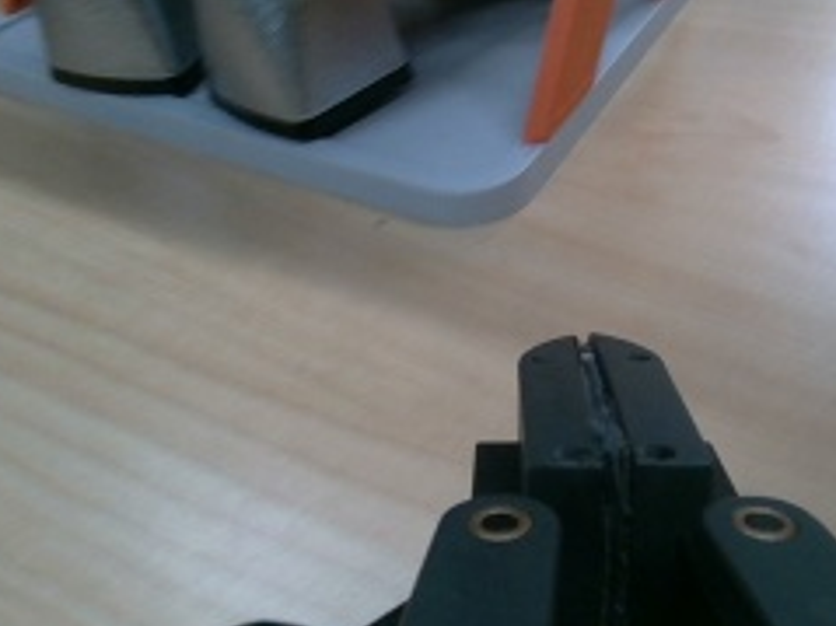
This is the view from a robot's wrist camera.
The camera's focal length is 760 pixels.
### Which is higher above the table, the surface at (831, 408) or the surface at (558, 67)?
the surface at (558, 67)

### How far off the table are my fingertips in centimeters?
about 5.1 cm

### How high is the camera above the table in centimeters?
about 14.0 cm

